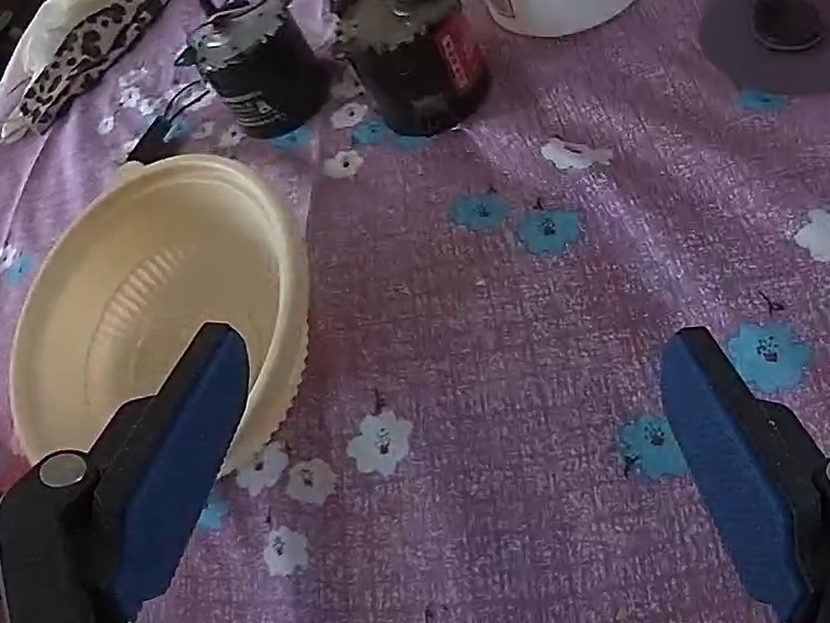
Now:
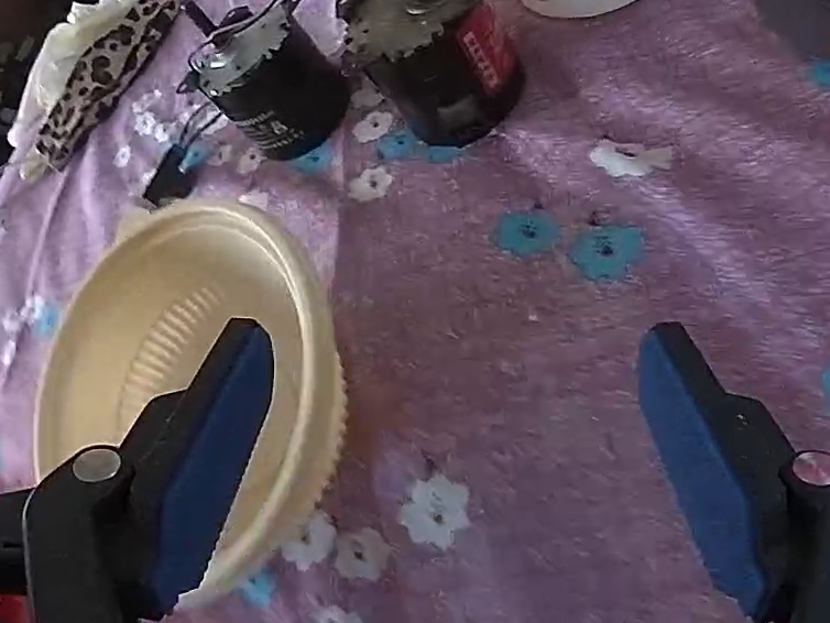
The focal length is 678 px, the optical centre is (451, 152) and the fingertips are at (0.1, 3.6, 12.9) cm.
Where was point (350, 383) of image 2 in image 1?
[313, 329]
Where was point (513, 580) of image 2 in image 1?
[448, 507]
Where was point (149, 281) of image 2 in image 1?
[135, 228]
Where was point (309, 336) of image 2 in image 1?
[284, 283]
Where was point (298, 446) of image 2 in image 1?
[263, 385]
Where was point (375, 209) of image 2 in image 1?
[346, 185]
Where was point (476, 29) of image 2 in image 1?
[453, 34]
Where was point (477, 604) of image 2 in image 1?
[414, 528]
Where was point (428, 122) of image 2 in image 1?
[401, 113]
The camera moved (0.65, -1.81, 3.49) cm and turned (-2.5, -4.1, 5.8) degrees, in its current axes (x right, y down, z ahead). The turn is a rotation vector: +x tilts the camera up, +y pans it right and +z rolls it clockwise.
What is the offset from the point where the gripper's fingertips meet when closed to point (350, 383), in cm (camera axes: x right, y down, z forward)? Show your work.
In image 1: (313, 329)
Lens distortion: small
With the camera's turn undone = (313, 329) rotated by (2.5, 4.1, -5.8) degrees = (381, 306)
Shift in y = 306 - 383 = -77 px
Pixels from centre = 306 - 152 = 154 px
Depth = (focal length · move down - pixels from centre · move ahead) / shift = (678 · (-1.81) - 154 · 3.49) / (-77) = (-1227.18 - 537.46) / (-77) = -1764.64 / (-77) = 22.9 cm
Right of the camera ≈ -3.6 cm
Down from the camera ≈ 8.2 cm
Offset = (right, down, depth) - fingertips = (-3.6, 8.2, 22.9) - (0.1, 3.6, 12.9) = (-3.7, 4.6, 10.0) cm
Between the fingers? no
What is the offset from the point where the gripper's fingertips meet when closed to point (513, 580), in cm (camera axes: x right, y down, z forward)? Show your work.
In image 1: (448, 507)
Lens distortion: too large to triangulate
Depth ≈ 16.3 cm
Right of the camera ≈ 1.8 cm
Down from the camera ≈ 12.1 cm
Offset = (right, down, depth) - fingertips = (1.8, 12.1, 16.3) - (0.1, 3.6, 12.9) = (1.7, 8.5, 3.4) cm
Between the fingers? no
